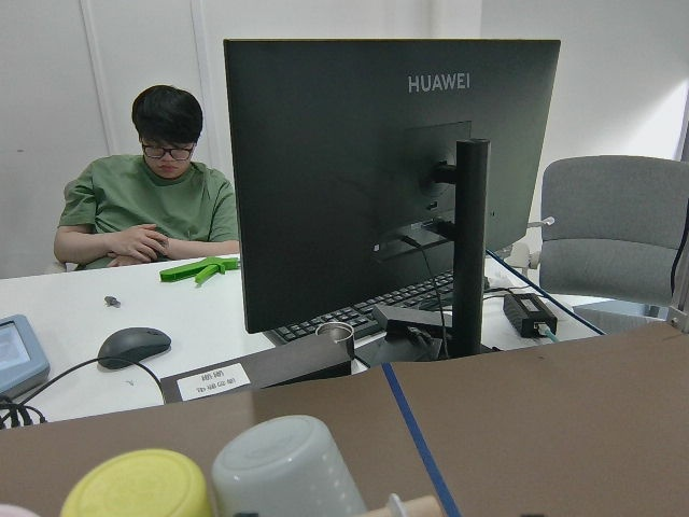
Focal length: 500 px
closer to camera: point (26, 197) or point (216, 473)? Answer: point (216, 473)
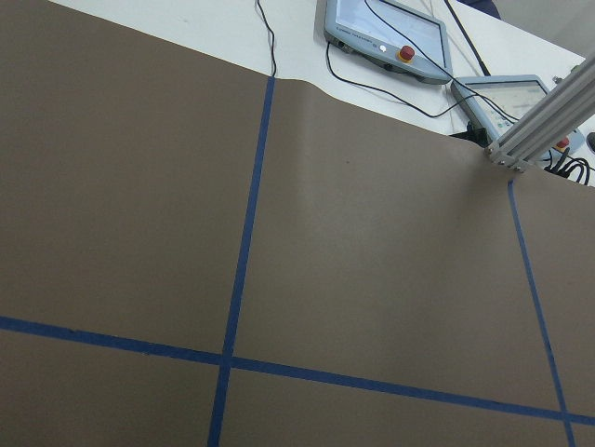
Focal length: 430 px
closer to camera: point (389, 57) or point (18, 415)? Answer: point (18, 415)
